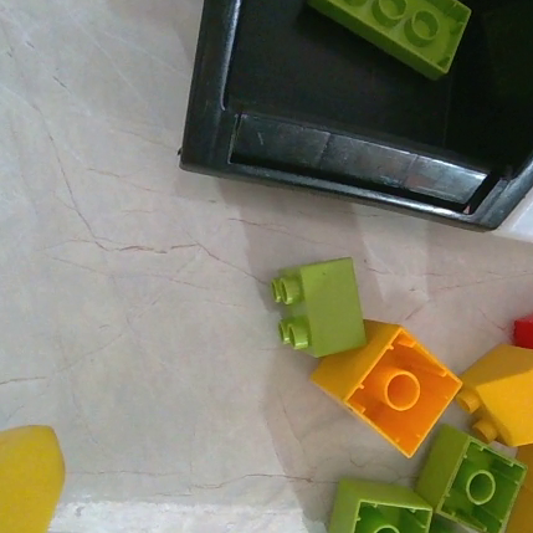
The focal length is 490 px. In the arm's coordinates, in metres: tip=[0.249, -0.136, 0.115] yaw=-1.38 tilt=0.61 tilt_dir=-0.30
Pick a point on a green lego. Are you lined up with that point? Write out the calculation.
Green lego: at (326, 305)
Spot straight below the gripper: (223, 376)
Offset right in the image: about 0.030 m
Offset up in the image: about 0.027 m
Image right, in the arm's axes = (cos(yaw), sin(yaw)) = (cos(-1.38), sin(-1.38)) = (0.190, -0.982)
Image up, in the arm's axes = (-sin(yaw), cos(yaw)) = (0.982, 0.190)
Move = offset right * image right + offset up * image up = 0.030 * (0.190, -0.982) + 0.027 * (0.982, 0.190) = (0.032, -0.024) m
New position = tip + move = (0.249, -0.136) + (0.032, -0.024) = (0.281, -0.160) m
Length of the move = sqrt(0.032^2 + (-0.024)^2) = 0.040 m
Lined up (within 0.02 m)? 0.040 >= 0.02, so no
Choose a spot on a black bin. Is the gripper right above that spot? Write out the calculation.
Black bin: at (210, 91)
Spot straight below the gripper: (223, 376)
Offset right in the image: about -0.014 m
Offset up in the image: about 0.088 m
Image right, in the arm's axes = (cos(yaw), sin(yaw)) = (cos(-1.38), sin(-1.38)) = (0.190, -0.982)
Image up, in the arm's axes = (-sin(yaw), cos(yaw)) = (0.982, 0.190)
Move = offset right * image right + offset up * image up = -0.014 * (0.190, -0.982) + 0.088 * (0.982, 0.190) = (0.084, 0.030) m
New position = tip + move = (0.249, -0.136) + (0.084, 0.030) = (0.333, -0.106) m
Length of the move = sqrt(0.084^2 + 0.030^2) = 0.089 m
Lined up (within 0.02 m)? 0.089 >= 0.02, so no
